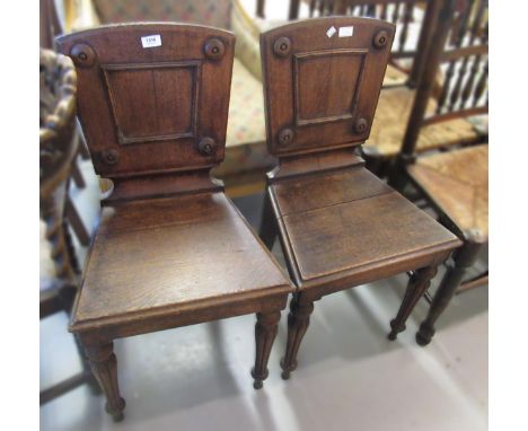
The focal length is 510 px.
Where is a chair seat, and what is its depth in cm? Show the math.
Pixel: (173, 261)
Opposite edges: (85, 276), (263, 247)
Span in the image = √((263 - 85)² + (276 - 247)²) = 180 px
True span ≈ 37.1 cm
Distance from the camera = focal length × true span / span in the image = 510 × 37.1 / 180 = 105.1 cm
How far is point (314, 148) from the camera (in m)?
1.270
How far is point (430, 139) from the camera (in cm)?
153.2
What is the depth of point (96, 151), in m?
1.105
